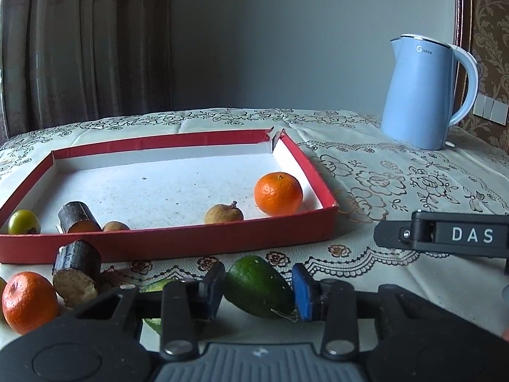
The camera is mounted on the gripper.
The estimated width of the cut green fruit located at (256, 288) is 3 cm.
The object referred to as the cut green fruit located at (256, 288) is roughly 4 cm long.
Seen from the camera, the cut green fruit located at (256, 288) lies at a depth of 14 cm.
